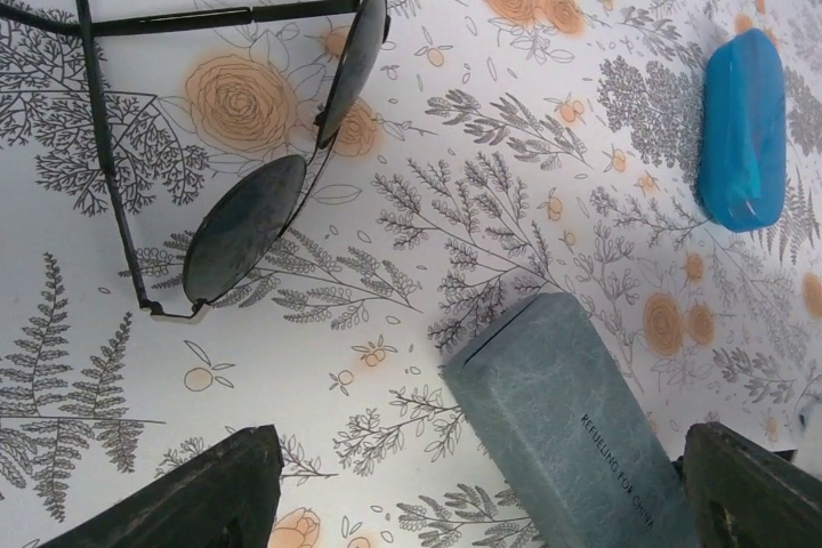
Q: Where should a robot be, left or right of the blue case at column 742, row 153, to push it away from the side edge of the picture it's nearest?
A: right
Q: Is it false that the blue case at column 742, row 153 sits left of the photo's centre?
A: yes
